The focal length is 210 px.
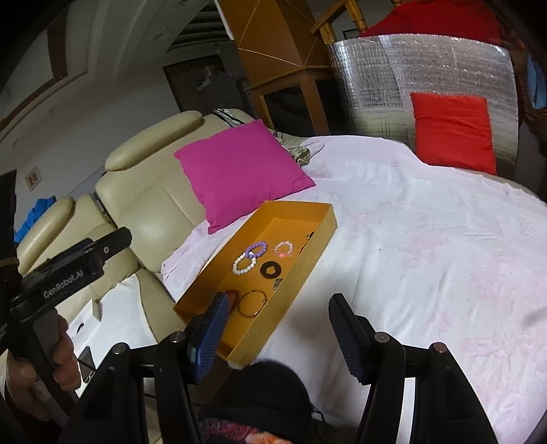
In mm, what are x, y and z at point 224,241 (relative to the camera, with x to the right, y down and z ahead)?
(-150, 3, 593)

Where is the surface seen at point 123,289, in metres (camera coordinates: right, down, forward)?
(-0.546, 0.174, 0.593)

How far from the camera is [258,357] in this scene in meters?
0.313

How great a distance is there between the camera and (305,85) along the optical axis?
81.9 cm

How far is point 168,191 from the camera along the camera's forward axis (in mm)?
684

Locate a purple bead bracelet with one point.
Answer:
(255, 250)

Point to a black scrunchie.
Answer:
(269, 269)

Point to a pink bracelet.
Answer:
[284,248]

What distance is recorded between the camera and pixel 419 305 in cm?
26.5

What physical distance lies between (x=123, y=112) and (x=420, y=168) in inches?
173.51

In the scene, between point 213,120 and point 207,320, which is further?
point 213,120

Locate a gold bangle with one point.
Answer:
[254,302]

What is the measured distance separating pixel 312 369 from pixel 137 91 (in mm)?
4685

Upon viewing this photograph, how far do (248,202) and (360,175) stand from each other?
1.264ft

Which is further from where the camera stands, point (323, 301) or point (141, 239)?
point (141, 239)

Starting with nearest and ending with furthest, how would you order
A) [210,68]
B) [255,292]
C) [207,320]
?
1. [207,320]
2. [255,292]
3. [210,68]

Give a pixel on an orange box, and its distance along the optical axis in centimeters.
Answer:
(309, 259), 39.0 centimeters

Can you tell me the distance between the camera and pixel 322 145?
2.549 feet

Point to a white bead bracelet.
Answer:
(243, 264)

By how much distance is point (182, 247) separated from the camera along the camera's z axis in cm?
66.4

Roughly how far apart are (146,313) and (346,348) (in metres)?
0.566

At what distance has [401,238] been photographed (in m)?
0.380

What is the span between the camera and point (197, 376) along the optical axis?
0.068 m
